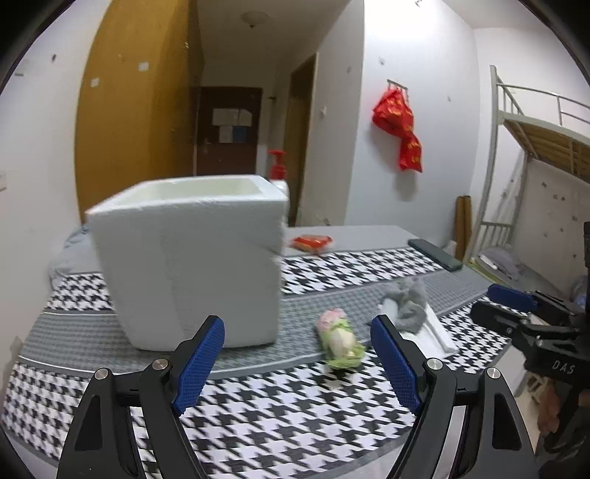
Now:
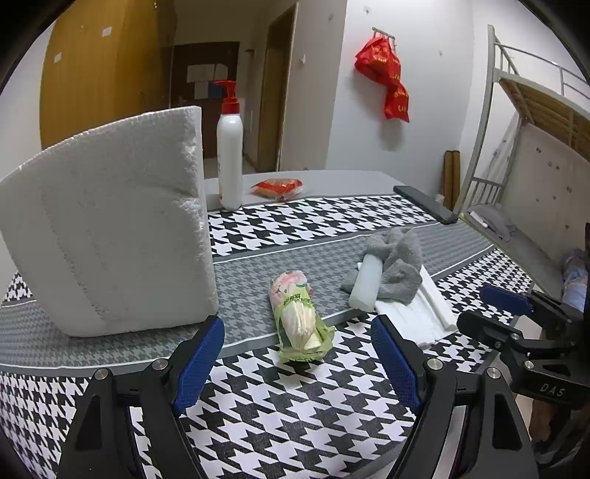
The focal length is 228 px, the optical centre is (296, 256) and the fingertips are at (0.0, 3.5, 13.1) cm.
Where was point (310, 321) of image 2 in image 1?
[351, 340]
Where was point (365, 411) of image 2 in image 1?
[386, 405]
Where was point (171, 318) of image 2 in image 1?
[242, 339]
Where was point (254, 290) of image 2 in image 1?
[303, 323]
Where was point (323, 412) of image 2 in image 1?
[358, 404]
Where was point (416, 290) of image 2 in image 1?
[422, 323]
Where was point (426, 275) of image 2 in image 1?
[431, 312]
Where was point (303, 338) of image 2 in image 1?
[347, 350]
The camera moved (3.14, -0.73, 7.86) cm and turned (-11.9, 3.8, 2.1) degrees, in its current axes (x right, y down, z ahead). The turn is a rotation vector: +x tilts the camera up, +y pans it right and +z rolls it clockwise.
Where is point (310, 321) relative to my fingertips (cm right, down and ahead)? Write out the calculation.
In image 1: (351, 340)
Lens distortion: too large to triangulate
Depth: about 14.4 cm
Right of the camera = (x - centre x) * depth / focal length = (310 - 296) * 14.4 / 228 = 0.9 cm
Down from the camera = (y - centre y) * depth / focal length = (321 - 256) * 14.4 / 228 = 4.1 cm
Offset = (right, down, depth) - fingertips = (0.9, 4.1, 14.4) - (0.0, 3.5, 13.1) = (0.9, 0.6, 1.3) cm
Between the fingers? maybe
